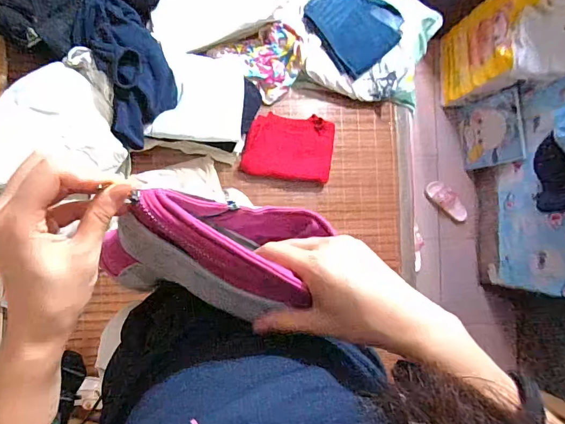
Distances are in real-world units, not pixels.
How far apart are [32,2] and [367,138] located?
3.850ft

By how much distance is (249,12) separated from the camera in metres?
1.27

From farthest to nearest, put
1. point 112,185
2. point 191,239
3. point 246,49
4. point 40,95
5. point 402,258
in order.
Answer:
point 402,258 → point 246,49 → point 40,95 → point 191,239 → point 112,185

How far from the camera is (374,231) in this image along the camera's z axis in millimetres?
1472

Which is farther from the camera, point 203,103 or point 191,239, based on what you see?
point 203,103

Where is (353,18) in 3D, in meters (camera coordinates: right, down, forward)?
(0.227, -0.644, 1.362)

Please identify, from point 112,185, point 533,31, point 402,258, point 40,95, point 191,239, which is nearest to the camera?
point 112,185

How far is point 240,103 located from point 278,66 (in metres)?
0.20

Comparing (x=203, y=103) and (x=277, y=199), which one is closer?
(x=203, y=103)

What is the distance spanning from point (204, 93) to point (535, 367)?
6.006ft

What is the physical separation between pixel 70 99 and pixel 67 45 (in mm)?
168

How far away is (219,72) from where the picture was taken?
1273 mm

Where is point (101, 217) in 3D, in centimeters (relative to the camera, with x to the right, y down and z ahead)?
(-12.6, 0.3, 25.7)

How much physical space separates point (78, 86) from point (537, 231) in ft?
5.79

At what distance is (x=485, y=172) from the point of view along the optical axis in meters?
1.93

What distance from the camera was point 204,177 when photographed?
1.33m

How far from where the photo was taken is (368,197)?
4.825 feet

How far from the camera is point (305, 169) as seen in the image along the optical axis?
139.9 centimetres

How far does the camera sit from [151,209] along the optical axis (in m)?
0.28

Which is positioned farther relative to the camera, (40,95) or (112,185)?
(40,95)

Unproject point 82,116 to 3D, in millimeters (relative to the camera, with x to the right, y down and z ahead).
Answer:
(-612, -294, 1125)

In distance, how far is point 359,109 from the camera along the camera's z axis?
1.44m

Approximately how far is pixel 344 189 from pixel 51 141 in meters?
0.99
